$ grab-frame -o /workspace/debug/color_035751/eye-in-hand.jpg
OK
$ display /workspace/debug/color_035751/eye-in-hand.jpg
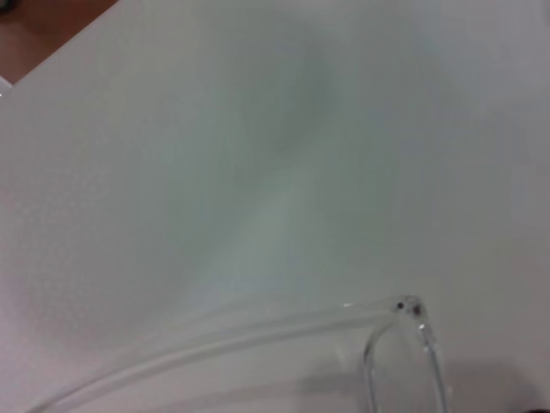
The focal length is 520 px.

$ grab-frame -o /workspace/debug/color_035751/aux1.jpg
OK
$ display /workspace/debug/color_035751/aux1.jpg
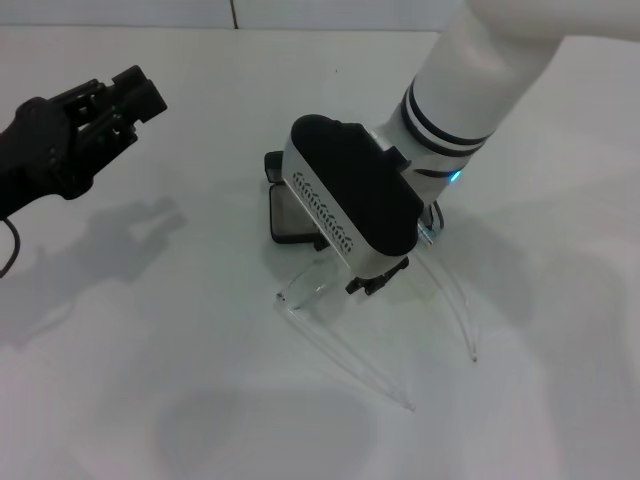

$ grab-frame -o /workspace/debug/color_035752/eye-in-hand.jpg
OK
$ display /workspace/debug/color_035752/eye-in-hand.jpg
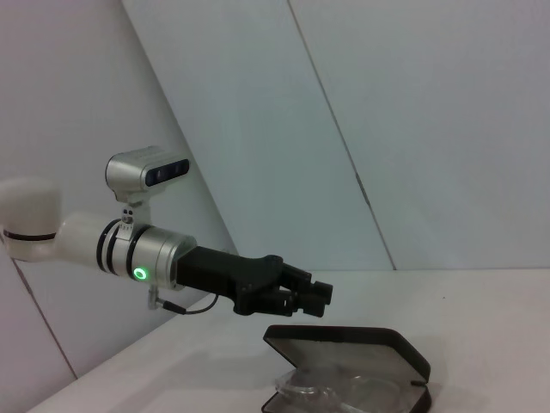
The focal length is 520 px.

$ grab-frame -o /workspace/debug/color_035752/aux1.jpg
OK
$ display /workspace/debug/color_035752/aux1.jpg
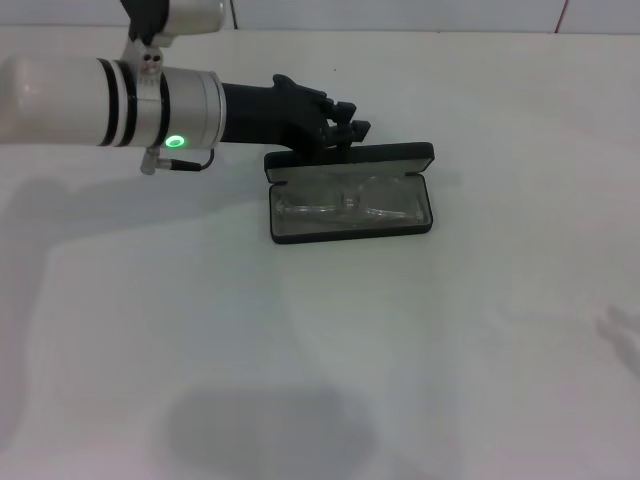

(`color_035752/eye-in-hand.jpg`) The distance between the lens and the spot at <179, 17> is 92.3 cm.
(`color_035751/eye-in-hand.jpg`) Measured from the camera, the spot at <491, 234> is 27.4 cm away.
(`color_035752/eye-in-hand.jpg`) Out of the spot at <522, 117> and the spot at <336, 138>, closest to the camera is the spot at <522, 117>.
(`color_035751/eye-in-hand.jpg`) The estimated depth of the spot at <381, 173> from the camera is 26.7 cm.
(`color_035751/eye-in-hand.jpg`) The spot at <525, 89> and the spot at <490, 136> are 4.1 cm apart.
